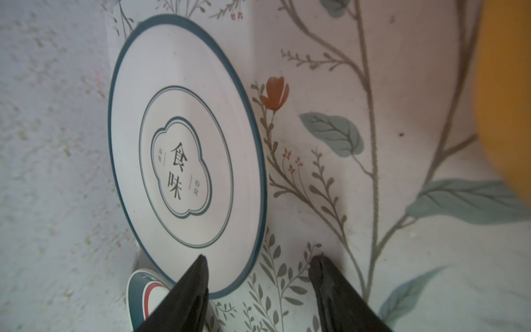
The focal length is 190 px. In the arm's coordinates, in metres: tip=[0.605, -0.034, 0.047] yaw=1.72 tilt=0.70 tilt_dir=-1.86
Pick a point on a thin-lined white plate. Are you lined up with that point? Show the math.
Thin-lined white plate: at (184, 160)
Going straight down, the gripper lands at: (282, 246)
Error right in the picture ≈ -0.078 m
Error up in the picture ≈ 0.042 m
Picture right, in the arm's axes = (cos(yaw), sin(yaw)) = (cos(1.72), sin(1.72)) = (-0.149, 0.989)
Picture up, in the arm's axes = (-sin(yaw), cos(yaw)) = (-0.989, -0.149)
Move = error right × picture right + error up × picture up = -0.078 × (-0.149, 0.989) + 0.042 × (-0.989, -0.149) = (-0.030, -0.083) m
Target = tip + move = (0.605, -0.034) + (-0.030, -0.083) = (0.575, -0.117) m
Length of the move = √((-0.030)² + (-0.083)²) = 0.088 m
Lined up (within 0.02 m)? 0.088 ≥ 0.02, so no
